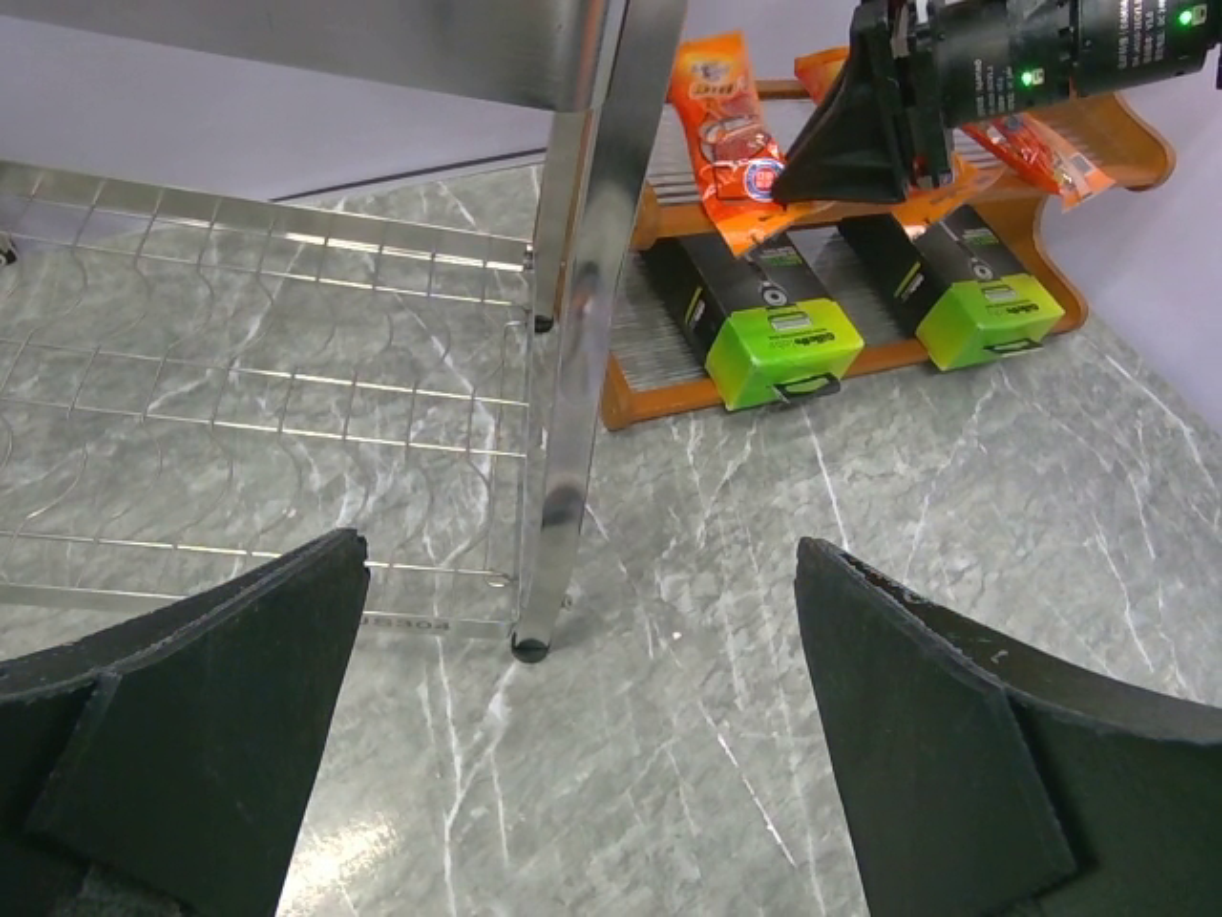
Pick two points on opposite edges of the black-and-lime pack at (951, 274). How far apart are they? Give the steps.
Physical size ≈ 11.0 cm
Edges: (900, 320), (995, 235)
Apparent size = √((995 - 900)² + (320 - 235)²) = 127 px
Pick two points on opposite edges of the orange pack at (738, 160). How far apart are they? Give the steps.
Physical size ≈ 12.7 cm
Edges: (690, 43), (770, 235)
Apparent size = √((770 - 690)² + (235 - 43)²) = 208 px
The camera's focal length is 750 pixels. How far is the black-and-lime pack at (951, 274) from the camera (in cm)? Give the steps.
Depth = focal length · physical size / apparent size = 750 · 11.0 / 127 = 65.0 cm
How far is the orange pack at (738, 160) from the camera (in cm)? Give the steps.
Depth = focal length · physical size / apparent size = 750 · 12.7 / 208 = 45.8 cm
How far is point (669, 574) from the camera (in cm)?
50.1
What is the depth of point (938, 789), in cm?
8.4
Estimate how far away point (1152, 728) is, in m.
0.06
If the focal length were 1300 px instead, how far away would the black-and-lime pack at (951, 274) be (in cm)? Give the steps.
Depth = focal length · physical size / apparent size = 1300 · 11.0 / 127 = 112.6 cm
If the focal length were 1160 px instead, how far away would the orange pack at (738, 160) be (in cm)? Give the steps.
Depth = focal length · physical size / apparent size = 1160 · 12.7 / 208 = 70.8 cm
